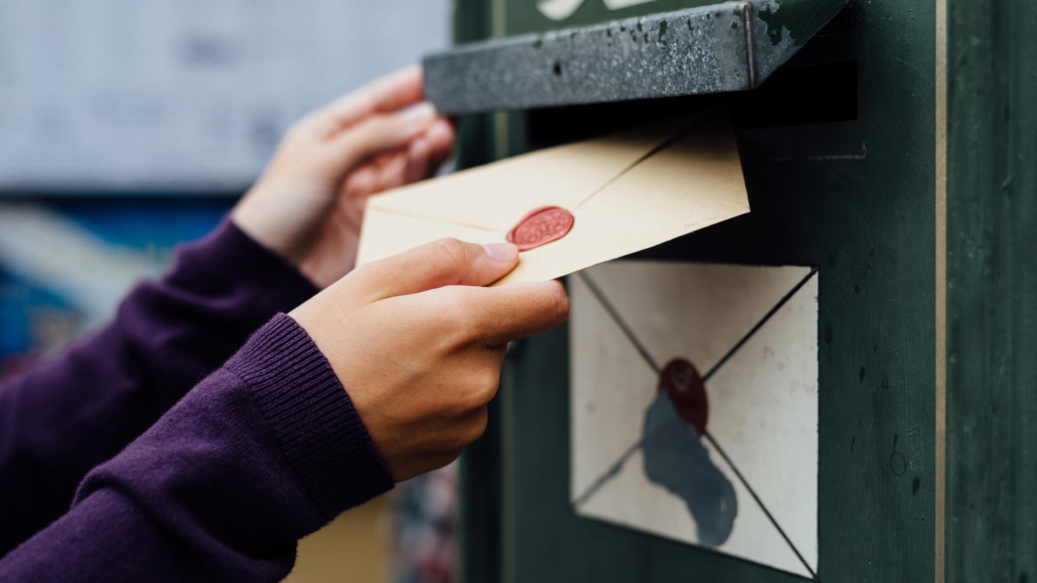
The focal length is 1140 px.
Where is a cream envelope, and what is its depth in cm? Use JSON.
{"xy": [582, 185], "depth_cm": 49.0}
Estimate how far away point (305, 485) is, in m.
0.444
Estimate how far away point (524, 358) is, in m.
0.609
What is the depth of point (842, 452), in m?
0.453
